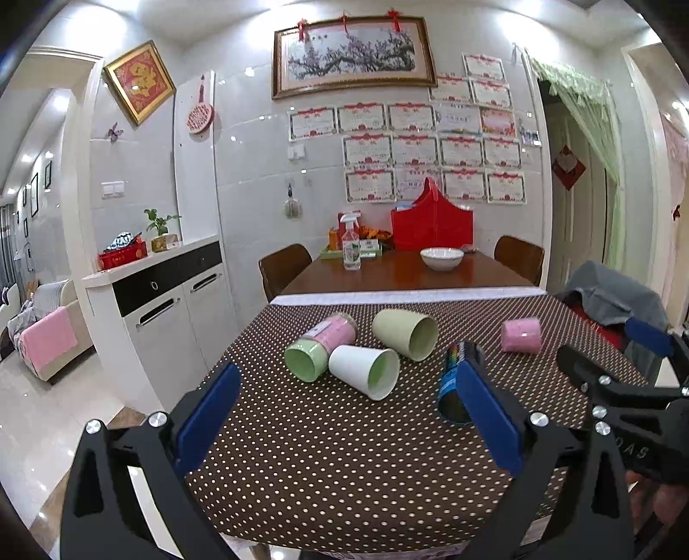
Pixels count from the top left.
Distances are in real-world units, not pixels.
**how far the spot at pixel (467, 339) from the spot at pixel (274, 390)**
It comes to 367 millimeters.

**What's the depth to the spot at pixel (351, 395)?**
I'd say 366 millimeters.

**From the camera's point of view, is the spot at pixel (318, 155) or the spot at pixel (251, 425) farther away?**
The spot at pixel (318, 155) is the more distant one.

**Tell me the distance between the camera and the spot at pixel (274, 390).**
I'd say 386 millimeters.

